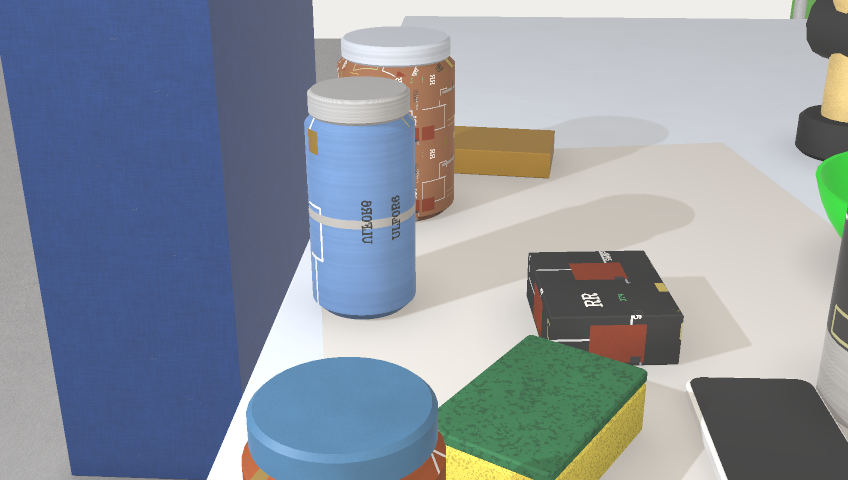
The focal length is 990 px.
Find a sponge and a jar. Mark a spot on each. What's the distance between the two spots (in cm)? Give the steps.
Sponge: at (543, 415), depth ~ 44.8 cm
Jar: at (361, 195), depth ~ 57.3 cm
Difference across the image ~ 13.9 cm
Depth difference = 57.3 - 44.8 = 12.5 cm
Straight-line distance = sqrt(difference across the image**2 + depth difference**2) = sqrt(13.9**2 + 12.5**2) = 18.7 cm
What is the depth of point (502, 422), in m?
0.443
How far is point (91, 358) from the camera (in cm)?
159.0
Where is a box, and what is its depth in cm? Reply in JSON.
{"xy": [503, 151], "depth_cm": 84.9}
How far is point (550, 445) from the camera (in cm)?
42.6
